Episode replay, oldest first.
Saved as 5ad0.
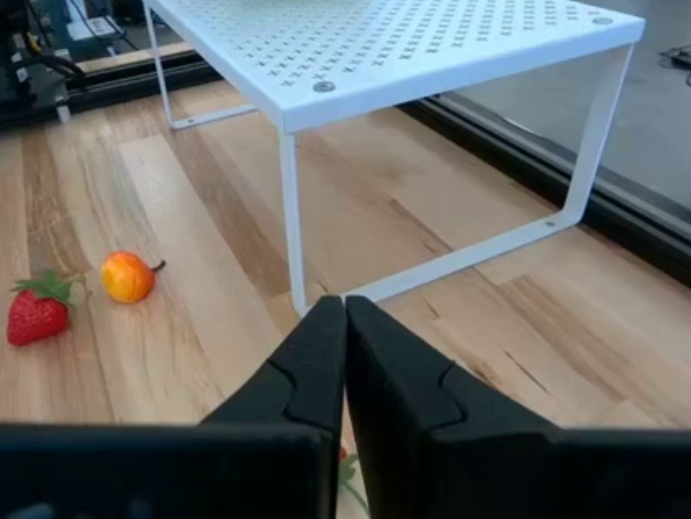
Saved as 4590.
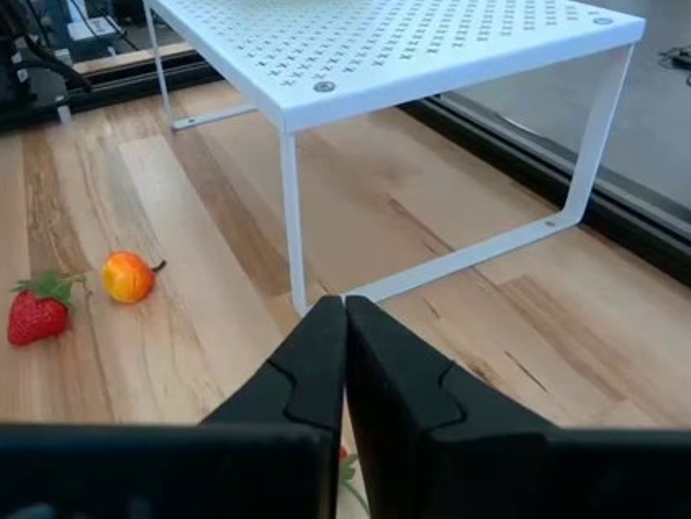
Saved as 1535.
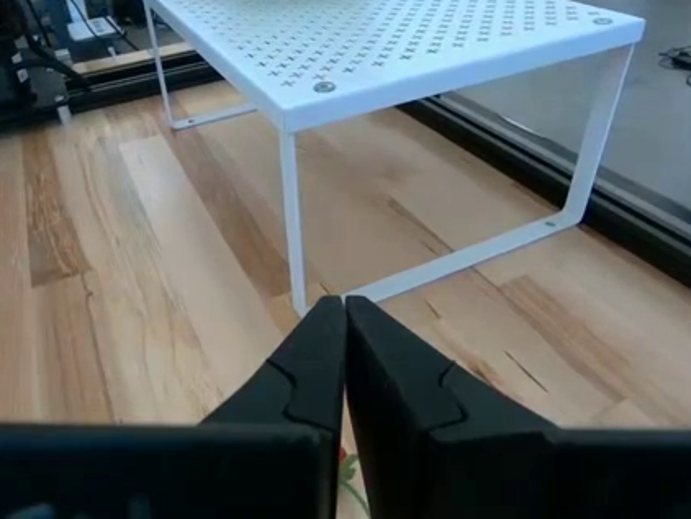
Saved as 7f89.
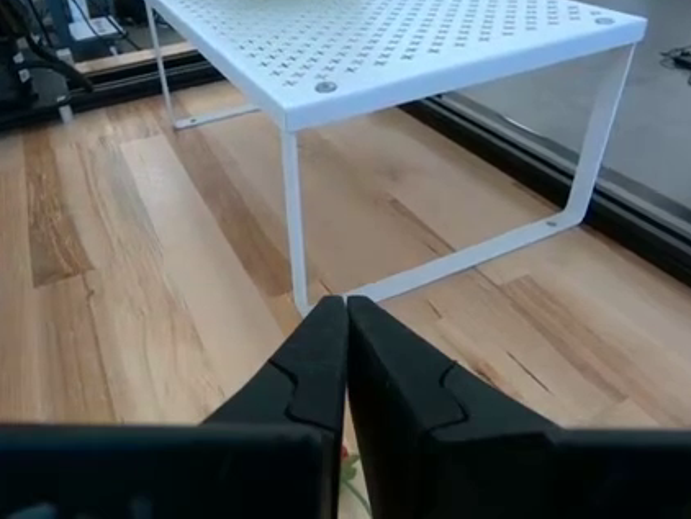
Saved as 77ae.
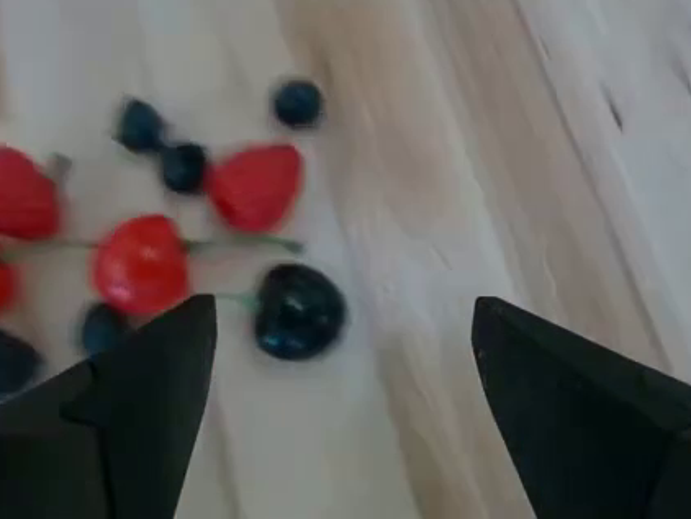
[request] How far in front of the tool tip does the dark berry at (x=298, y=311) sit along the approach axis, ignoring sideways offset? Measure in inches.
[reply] 0.6 inches
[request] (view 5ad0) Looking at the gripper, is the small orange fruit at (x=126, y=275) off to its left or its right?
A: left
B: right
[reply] A
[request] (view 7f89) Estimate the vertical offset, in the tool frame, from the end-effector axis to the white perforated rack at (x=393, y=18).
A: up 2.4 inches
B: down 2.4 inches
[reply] A
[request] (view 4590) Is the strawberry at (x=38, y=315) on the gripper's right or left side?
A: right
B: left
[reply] B
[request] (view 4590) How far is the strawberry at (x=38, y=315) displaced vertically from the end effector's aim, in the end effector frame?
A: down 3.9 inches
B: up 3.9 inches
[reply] A
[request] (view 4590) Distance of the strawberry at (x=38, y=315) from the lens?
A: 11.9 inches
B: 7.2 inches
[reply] A
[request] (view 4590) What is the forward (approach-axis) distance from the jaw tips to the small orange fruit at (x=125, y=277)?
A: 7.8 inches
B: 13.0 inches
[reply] A
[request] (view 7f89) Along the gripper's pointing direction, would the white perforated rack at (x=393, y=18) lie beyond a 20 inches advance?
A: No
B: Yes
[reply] A
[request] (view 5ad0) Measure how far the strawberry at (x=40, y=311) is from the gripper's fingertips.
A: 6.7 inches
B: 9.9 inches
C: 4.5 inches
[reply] B
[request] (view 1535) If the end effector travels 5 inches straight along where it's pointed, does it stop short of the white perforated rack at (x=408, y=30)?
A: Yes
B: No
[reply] A
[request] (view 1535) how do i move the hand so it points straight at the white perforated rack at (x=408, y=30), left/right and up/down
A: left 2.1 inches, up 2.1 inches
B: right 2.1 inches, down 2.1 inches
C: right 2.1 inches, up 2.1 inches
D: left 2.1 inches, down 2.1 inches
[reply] C
